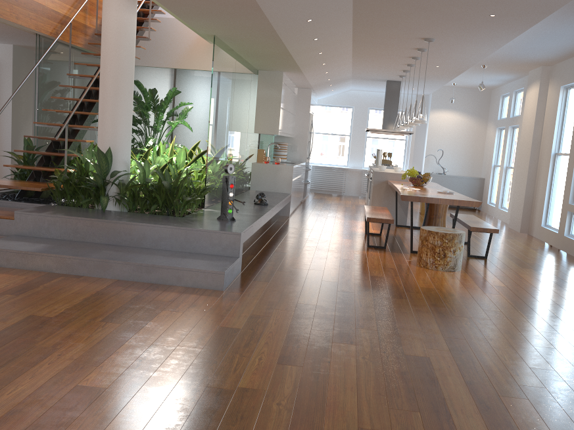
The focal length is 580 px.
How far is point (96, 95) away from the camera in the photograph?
758 centimetres

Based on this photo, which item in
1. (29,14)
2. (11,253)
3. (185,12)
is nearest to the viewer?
(11,253)

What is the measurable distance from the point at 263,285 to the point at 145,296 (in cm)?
102

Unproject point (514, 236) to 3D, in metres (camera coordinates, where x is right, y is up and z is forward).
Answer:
(3.59, -0.33, 9.21)

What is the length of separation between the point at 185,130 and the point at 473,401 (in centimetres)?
807

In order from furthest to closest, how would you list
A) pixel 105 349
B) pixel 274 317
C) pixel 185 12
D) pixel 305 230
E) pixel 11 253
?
pixel 305 230 > pixel 185 12 > pixel 11 253 > pixel 274 317 > pixel 105 349

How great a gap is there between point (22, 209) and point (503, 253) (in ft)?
18.6

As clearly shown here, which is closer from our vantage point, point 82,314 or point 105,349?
point 105,349

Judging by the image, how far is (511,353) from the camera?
3.61 meters

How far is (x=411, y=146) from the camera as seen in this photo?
1395 centimetres

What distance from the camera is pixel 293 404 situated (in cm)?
267

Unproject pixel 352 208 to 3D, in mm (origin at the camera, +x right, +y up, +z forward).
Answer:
(1285, 128, 11404)

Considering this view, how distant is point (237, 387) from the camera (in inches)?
110

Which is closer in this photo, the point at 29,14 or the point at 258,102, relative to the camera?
the point at 29,14

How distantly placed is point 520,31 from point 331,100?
8164mm

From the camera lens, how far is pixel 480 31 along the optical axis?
6.28 metres

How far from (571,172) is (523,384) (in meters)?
5.74

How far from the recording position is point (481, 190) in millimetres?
13042

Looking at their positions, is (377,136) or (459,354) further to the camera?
(377,136)

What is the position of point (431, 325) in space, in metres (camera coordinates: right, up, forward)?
(1.01, -0.77, 4.06)

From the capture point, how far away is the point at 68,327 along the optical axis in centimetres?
343

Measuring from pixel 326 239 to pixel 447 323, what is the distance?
11.1 ft

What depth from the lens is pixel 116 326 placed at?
352 cm
